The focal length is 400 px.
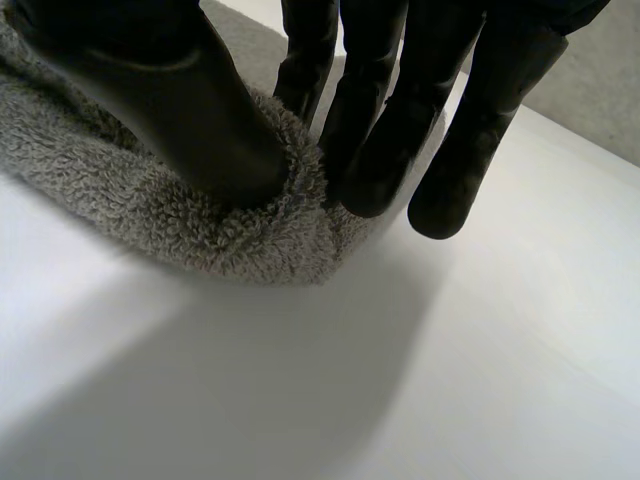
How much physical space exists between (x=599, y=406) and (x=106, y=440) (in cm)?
29.5

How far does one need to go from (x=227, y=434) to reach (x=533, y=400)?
19.2cm

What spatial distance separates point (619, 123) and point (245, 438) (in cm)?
64.5

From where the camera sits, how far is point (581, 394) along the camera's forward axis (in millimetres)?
264

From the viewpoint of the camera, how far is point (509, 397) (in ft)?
0.79

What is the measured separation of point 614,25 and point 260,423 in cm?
65.6

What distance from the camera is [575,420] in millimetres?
249

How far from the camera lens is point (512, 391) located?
0.24 m

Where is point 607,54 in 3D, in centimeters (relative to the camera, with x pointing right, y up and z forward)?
(39.8, 25.0, 53.4)

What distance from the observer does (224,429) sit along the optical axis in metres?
0.17

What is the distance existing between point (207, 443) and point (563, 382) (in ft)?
0.77

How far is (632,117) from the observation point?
542 millimetres

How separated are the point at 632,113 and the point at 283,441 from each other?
637 millimetres

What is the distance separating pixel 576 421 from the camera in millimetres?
248

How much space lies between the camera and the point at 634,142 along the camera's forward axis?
1.805 ft

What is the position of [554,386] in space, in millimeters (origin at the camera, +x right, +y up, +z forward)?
(159, -100, 260)

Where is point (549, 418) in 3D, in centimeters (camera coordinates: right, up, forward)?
(14.6, -11.4, 24.5)

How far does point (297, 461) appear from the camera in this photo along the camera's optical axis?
0.18m
